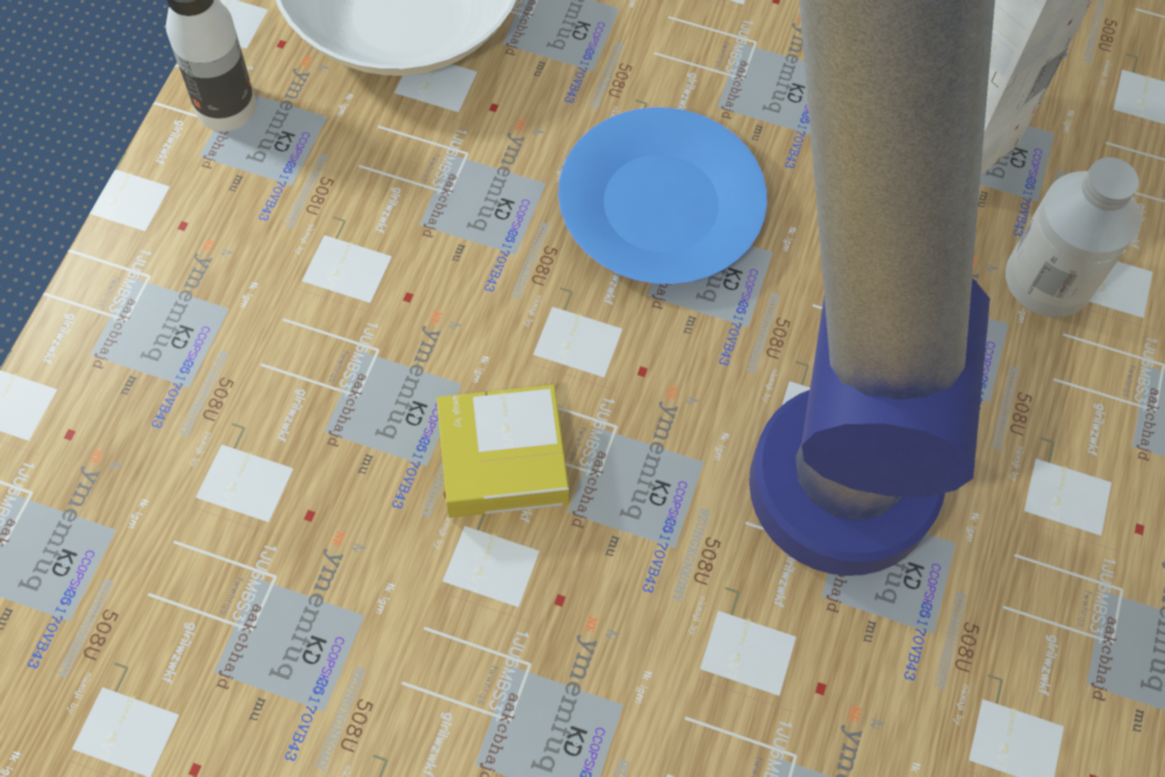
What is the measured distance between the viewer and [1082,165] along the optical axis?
1027 mm

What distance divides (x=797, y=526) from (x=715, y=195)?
257 mm

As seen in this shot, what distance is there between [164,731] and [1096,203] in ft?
2.081

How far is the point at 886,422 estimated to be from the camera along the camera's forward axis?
714mm

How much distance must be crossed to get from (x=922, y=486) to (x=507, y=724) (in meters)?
0.276

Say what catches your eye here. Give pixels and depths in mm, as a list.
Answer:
- bottle [1075, 238]: 897 mm

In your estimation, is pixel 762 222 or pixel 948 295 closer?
pixel 948 295

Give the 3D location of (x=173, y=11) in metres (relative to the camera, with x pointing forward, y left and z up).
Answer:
(0.923, 0.260, 0.239)

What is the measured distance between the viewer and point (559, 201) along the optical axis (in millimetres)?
982

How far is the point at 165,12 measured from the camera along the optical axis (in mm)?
2019

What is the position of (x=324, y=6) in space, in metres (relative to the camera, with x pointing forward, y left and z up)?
(1.053, 0.187, 0.276)

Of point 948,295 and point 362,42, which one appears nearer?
point 948,295

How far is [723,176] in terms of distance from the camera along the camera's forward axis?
3.294 ft

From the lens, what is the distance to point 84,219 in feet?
6.143

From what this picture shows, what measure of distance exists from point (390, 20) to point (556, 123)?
0.149 m

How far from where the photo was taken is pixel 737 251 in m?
0.969

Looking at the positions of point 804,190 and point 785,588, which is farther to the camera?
point 804,190

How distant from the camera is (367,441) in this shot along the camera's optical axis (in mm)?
920
